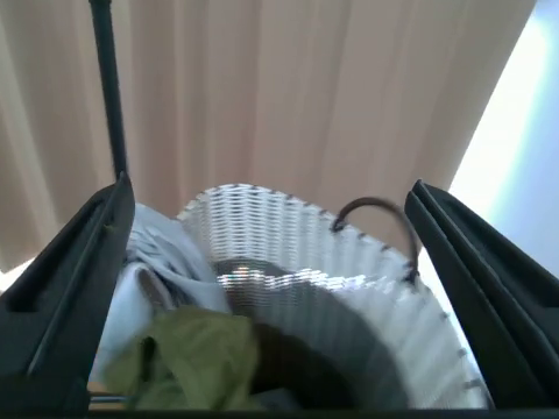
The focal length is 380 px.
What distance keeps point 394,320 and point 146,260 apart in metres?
0.33

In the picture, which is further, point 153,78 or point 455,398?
point 153,78

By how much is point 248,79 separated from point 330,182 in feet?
1.03

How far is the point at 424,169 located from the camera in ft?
2.92

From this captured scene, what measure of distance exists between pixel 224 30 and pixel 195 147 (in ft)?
0.84

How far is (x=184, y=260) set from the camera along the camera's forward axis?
41.0 centimetres

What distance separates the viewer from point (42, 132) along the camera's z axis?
0.74 metres

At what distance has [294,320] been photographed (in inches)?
27.15

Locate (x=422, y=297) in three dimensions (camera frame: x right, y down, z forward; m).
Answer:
(0.168, 0.105, 0.466)

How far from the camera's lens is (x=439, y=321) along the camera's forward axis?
44.7 cm

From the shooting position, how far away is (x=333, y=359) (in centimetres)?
65.4

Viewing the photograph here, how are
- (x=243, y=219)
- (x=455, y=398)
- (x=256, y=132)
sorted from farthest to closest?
(x=256, y=132) > (x=243, y=219) > (x=455, y=398)

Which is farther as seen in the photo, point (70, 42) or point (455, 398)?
point (70, 42)

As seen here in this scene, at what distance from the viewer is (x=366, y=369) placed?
587mm

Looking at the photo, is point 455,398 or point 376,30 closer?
point 455,398

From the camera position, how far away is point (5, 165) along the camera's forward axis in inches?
29.69

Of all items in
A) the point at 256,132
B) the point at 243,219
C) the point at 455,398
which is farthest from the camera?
the point at 256,132

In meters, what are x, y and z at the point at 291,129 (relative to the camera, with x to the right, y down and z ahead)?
(0.027, -0.185, 0.887)

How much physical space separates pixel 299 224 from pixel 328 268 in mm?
82

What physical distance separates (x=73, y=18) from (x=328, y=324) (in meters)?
0.70

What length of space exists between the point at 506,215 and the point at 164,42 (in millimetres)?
743

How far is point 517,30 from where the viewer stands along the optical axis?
686mm

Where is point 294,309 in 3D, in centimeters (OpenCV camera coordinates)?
(2.5, 17.7, 67.8)
